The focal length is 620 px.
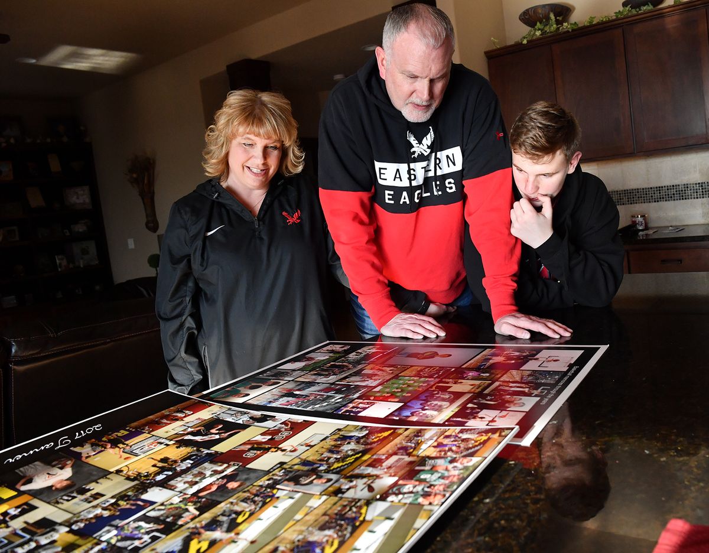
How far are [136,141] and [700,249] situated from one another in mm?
5982

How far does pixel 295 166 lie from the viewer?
1881mm

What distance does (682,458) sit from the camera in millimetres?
619

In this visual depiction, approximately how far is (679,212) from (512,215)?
321cm

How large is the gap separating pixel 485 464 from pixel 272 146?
1345 millimetres

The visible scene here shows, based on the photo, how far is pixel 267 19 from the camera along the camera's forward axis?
17.9ft

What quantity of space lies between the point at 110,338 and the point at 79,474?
190 centimetres

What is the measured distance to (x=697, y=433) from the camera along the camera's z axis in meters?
0.67

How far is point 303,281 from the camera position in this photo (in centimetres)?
176

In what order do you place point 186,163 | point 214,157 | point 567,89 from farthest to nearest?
point 186,163 → point 567,89 → point 214,157

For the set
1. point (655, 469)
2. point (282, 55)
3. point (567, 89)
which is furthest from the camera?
point (282, 55)

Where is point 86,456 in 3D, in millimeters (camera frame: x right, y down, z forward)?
(-332, 223, 762)

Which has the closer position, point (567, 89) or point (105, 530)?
point (105, 530)

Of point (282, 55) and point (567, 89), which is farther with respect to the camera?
point (282, 55)

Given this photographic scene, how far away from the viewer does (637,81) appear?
12.4ft

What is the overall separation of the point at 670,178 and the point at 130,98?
5761 millimetres

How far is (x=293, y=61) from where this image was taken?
19.1 ft

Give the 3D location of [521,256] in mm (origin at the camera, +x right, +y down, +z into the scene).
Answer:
(422, -50, 1555)

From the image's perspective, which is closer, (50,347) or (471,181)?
(471,181)

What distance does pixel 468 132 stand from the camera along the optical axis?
1.57 m

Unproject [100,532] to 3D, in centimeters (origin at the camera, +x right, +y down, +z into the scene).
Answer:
(-23, 24, 57)

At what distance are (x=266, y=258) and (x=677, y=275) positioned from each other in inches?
84.2

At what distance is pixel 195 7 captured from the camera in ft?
16.3
